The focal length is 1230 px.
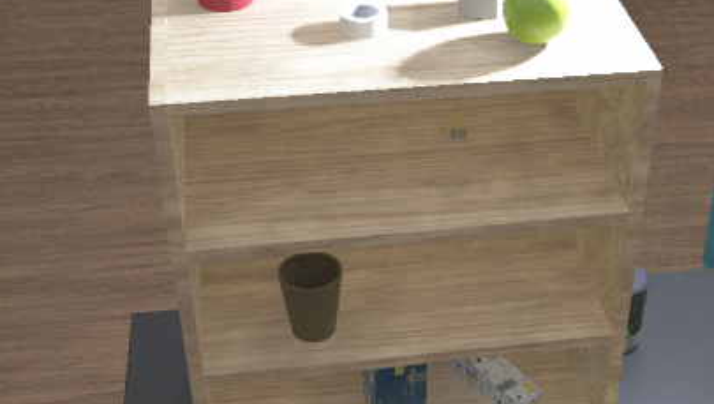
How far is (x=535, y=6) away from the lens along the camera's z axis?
3.955 feet

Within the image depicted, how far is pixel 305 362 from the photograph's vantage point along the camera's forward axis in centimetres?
136.7

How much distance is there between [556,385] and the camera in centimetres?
156.8

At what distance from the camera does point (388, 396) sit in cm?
148.1

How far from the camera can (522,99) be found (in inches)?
58.94

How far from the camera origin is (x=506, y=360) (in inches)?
61.22

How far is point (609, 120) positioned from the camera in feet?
4.411

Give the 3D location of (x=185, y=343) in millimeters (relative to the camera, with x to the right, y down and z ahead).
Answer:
(-182, 151, 1323)

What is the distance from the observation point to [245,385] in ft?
5.208

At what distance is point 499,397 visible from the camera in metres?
1.518
